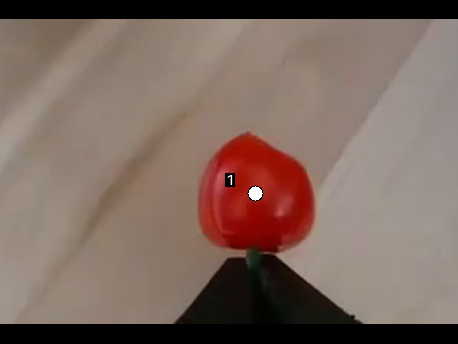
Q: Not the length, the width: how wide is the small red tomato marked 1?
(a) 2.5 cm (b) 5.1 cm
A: (a)
